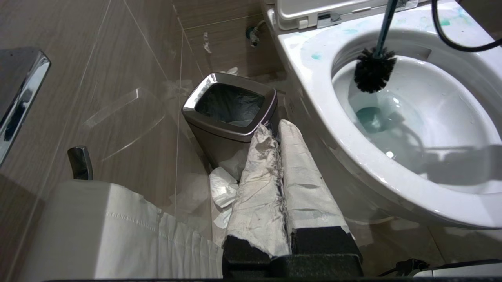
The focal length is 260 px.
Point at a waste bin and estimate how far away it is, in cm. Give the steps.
Pixel: (230, 104)
Opposite edges: (203, 151), (256, 82)
Span in pixels = sqrt((256 - 203)^2 + (151 - 82)^2) = 87 px
Physical span ≈ 23.7 cm
Distance from the camera = focal length * physical span / span in pixels = 260 * 23.7 / 87 = 70.8 cm
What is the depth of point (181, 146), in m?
0.62
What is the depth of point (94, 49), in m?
0.34
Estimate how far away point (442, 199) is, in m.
0.34
